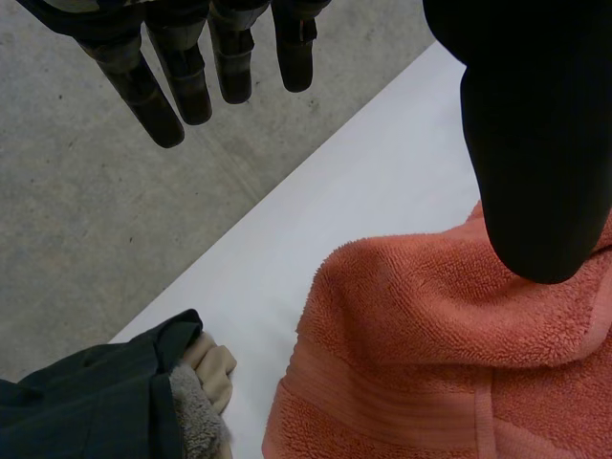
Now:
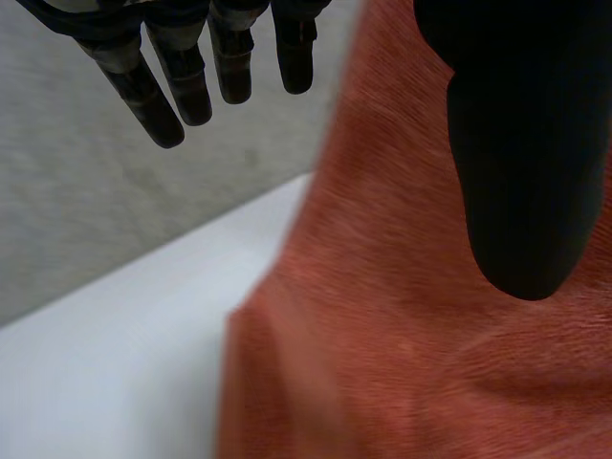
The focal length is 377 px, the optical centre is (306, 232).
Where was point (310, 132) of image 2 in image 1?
[359, 67]
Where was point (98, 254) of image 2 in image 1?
[220, 215]
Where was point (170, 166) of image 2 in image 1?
[253, 131]
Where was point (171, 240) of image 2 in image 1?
[269, 191]
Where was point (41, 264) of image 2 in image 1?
[185, 230]
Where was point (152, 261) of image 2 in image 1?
[261, 210]
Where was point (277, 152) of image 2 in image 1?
[335, 94]
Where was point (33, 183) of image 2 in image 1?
[164, 170]
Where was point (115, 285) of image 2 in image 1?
[241, 233]
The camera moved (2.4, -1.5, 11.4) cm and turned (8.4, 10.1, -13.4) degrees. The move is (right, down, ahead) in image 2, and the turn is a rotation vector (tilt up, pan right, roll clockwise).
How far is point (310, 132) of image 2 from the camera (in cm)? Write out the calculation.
Match in image 1: (359, 67)
Lens distortion: small
Without the rotation = (359, 67) rotated by (-8.4, -10.1, 13.4) degrees = (320, 139)
Disparity in x = 320 − 310 = 10 px
Pixels from centre = 320 − 306 = 14 px
Depth = (focal length × move right − pixels from centre × move ahead) ÷ disparity = (377 × 2.4 − 14 × 11.4) ÷ 10 = (904.8 − 159.6) ÷ 10 = 745.2 ÷ 10 = 74.5 cm
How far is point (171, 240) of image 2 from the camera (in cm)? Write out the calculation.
Match in image 1: (269, 191)
Lens distortion: small
Without the rotation = (269, 191) rotated by (-8.4, -10.1, 13.4) degrees = (205, 230)
Disparity in x = 205 − 171 = 34 px
Pixels from centre = 205 − 306 = -101 px
Depth = (focal length × move right − pixels from centre × move ahead) ÷ disparity = (377 × 2.4 − (-101) × 11.4) ÷ 34 = (904.8 − (-1151.4)) ÷ 34 = 2056.2 ÷ 34 = 60.5 cm
